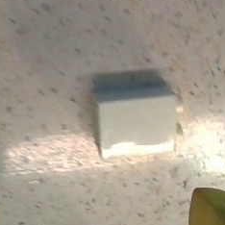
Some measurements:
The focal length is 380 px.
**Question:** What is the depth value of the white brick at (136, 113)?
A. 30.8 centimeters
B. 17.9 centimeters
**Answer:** B. 17.9 centimeters

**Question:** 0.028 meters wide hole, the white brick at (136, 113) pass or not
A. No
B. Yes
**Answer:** A. No

